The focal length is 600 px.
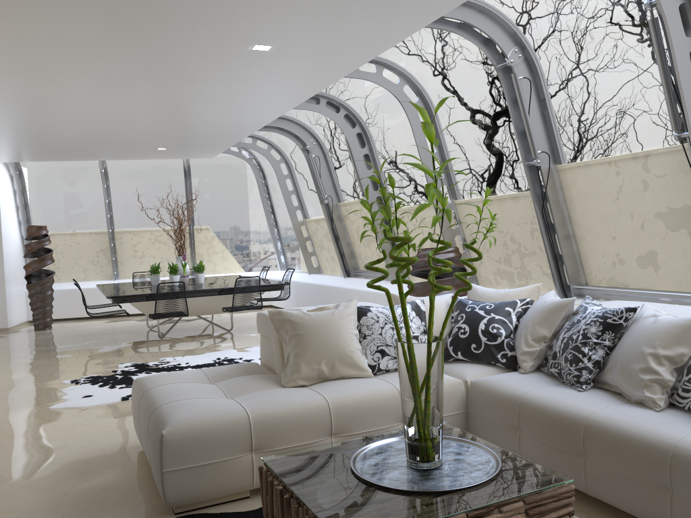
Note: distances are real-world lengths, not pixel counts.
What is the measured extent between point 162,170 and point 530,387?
9.88 metres

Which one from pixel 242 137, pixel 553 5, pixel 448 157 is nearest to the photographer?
pixel 553 5

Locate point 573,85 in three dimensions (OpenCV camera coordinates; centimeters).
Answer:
(186, -142, 489)

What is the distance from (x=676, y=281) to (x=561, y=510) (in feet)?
10.0

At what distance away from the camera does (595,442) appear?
2824 millimetres

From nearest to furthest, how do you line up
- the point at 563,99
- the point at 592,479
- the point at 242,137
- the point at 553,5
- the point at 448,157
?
the point at 592,479 → the point at 553,5 → the point at 563,99 → the point at 448,157 → the point at 242,137

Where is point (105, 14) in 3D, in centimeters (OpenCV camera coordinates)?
(-157, -160, 391)

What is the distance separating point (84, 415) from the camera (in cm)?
496

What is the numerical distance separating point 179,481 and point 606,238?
3.88m

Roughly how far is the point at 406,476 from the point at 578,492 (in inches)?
50.2

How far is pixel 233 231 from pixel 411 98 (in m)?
6.56

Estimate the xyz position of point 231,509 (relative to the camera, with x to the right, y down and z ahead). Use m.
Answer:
(-0.59, 1.29, 3.08)

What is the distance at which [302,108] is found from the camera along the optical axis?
7628 mm

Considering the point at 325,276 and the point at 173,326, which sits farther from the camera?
the point at 325,276

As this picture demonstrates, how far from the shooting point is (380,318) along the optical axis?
400cm

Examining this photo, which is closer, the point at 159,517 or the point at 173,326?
the point at 159,517

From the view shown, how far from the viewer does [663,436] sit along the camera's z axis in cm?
256

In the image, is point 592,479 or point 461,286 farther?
point 461,286

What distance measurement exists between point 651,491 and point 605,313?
3.47 feet

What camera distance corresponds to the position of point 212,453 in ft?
9.97

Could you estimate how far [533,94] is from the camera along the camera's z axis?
16.9 feet

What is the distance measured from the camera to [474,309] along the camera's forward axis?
4.13 metres

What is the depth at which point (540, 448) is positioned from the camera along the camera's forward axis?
316cm
